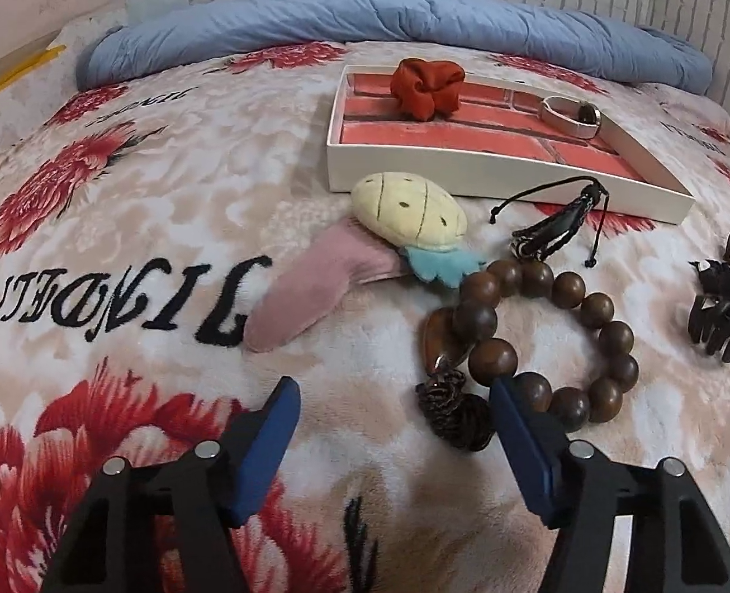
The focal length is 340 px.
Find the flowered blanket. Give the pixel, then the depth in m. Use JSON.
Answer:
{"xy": [114, 219], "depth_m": 0.215}

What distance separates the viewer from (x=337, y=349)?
14.7 centimetres

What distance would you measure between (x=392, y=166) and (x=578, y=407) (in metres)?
0.167

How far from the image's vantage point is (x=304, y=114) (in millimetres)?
310

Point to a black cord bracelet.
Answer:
[555, 224]

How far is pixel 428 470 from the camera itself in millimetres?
110

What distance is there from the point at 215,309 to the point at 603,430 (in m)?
0.189

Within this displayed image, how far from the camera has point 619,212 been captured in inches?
8.63

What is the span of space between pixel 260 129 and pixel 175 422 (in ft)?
0.892

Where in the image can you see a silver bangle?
(569, 115)

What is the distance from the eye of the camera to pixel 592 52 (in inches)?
23.75

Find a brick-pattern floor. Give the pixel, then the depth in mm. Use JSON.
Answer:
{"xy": [449, 134], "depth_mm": 282}

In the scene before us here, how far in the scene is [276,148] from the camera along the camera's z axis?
0.858 feet

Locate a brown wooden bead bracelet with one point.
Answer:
[550,342]

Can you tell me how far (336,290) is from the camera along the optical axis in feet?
0.515

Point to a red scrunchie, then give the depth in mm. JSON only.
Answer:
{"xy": [427, 89], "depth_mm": 281}

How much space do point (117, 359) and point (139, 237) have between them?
100mm

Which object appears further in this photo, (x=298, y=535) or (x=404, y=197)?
(x=404, y=197)

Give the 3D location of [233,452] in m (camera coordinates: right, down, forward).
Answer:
(-0.033, 0.039, 0.076)

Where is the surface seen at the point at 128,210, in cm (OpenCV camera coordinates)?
(-18.8, -6.6, 21.9)

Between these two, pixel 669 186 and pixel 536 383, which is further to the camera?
pixel 669 186

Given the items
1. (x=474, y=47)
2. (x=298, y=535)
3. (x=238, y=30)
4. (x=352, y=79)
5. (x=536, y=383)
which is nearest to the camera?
(x=298, y=535)

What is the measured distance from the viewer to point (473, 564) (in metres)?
0.085
